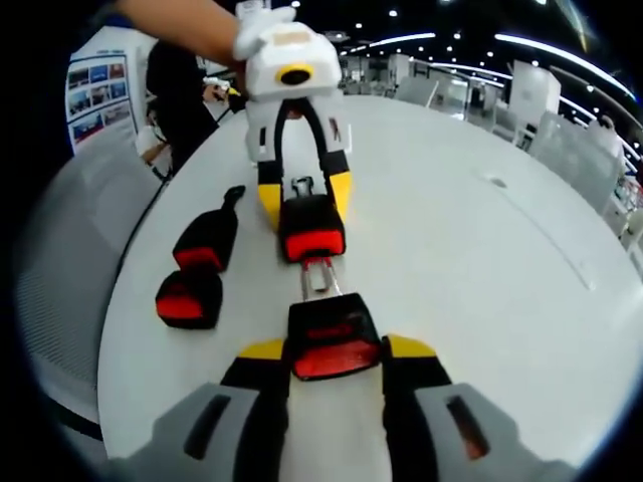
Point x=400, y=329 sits 13.1 cm from the camera.
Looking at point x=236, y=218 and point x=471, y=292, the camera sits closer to point x=471, y=292.
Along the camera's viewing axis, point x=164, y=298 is 11.4 cm out.
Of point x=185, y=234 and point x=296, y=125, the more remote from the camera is point x=296, y=125.
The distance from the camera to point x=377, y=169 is 30.4 cm.
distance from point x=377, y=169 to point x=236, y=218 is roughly 21.6 cm
